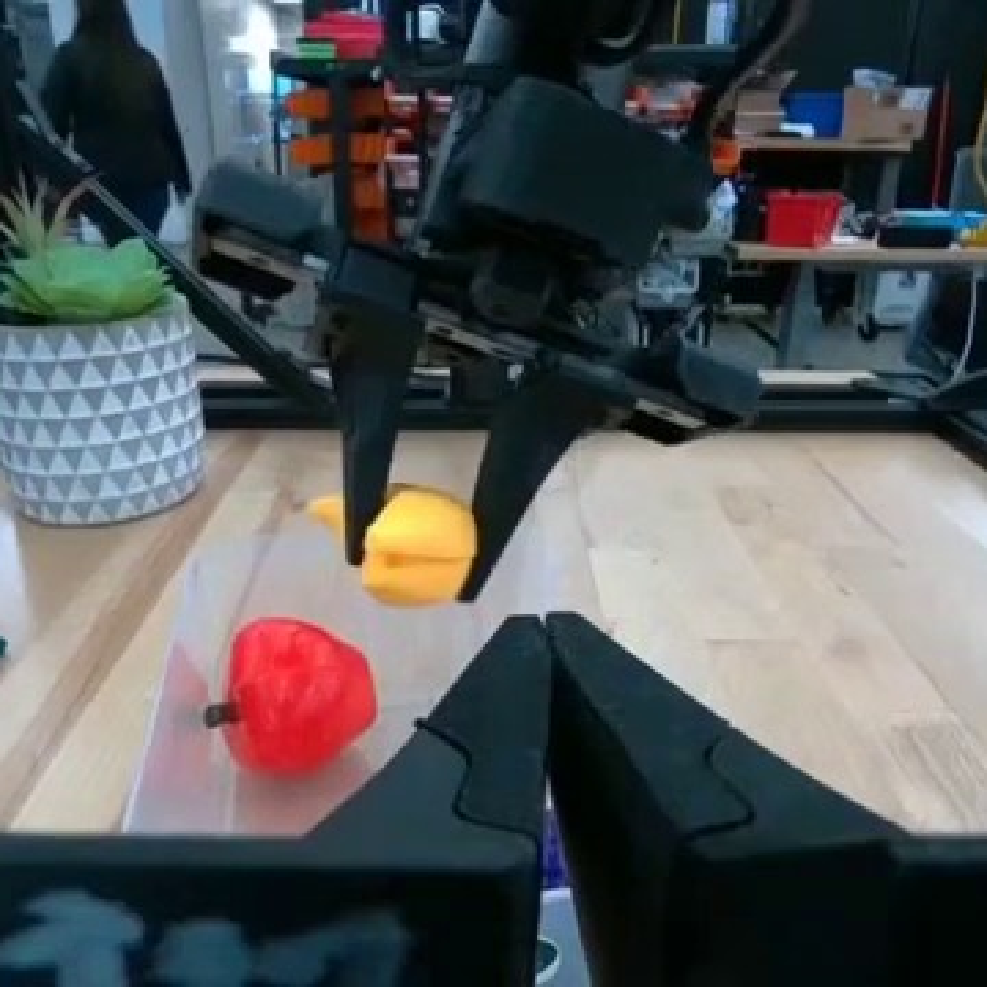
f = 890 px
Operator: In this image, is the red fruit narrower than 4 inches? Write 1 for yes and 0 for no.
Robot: 1
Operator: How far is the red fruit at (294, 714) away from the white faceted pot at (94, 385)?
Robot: 11.7 inches
